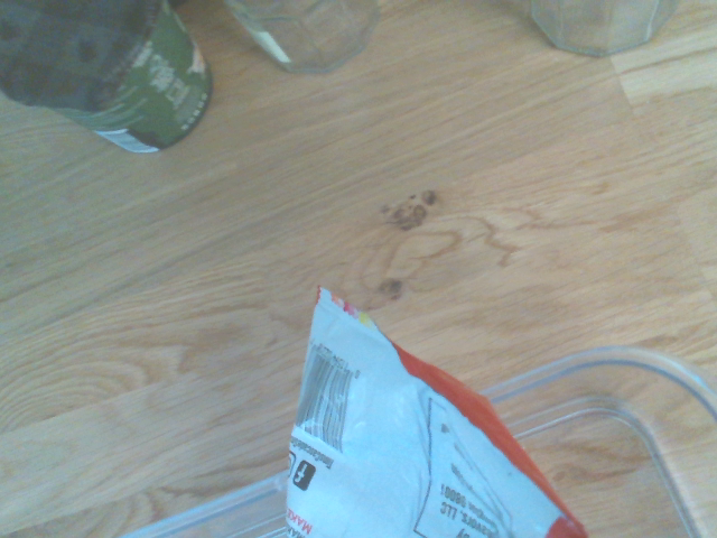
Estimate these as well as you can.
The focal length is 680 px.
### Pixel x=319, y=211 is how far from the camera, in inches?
Depth: 14.3 inches.

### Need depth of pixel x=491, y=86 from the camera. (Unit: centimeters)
Estimated at 35.5 centimeters.

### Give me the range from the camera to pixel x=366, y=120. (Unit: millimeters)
Pixel x=366, y=120 sits about 368 millimeters away.

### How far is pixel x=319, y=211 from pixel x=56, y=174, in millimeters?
Approximately 167 millimeters.

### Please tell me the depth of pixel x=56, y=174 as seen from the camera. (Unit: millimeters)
407 millimeters, roughly.

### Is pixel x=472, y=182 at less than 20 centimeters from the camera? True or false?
False.

